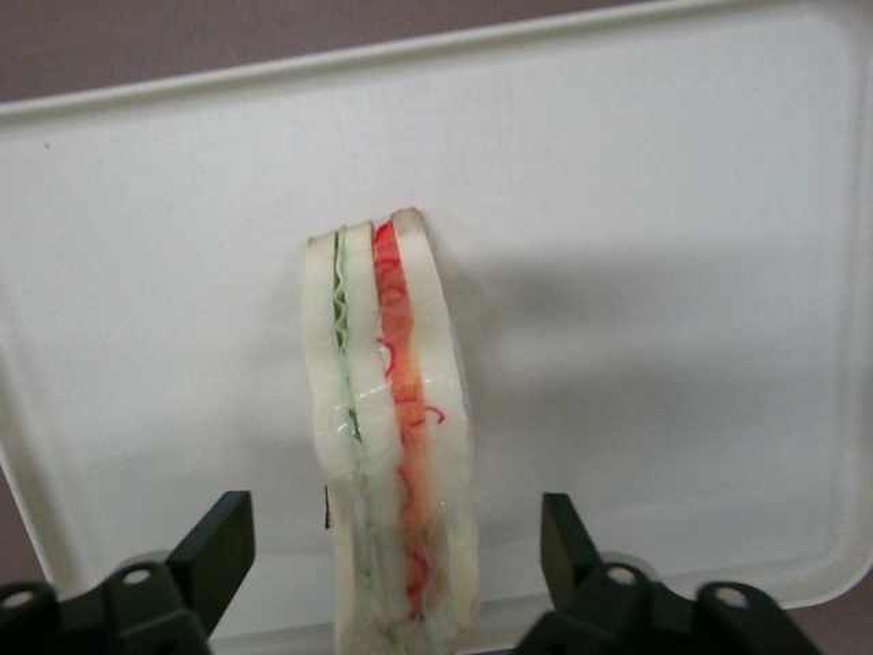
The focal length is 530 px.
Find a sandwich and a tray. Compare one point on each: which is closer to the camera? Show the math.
Sandwich: at (389, 438), depth ≈ 16.1 cm
Tray: at (656, 274), depth ≈ 21.9 cm
Depths: 16.1 < 21.9
Closer to the camera: sandwich
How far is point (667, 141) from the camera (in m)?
0.206
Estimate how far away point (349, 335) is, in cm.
18.4
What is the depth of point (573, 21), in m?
0.195
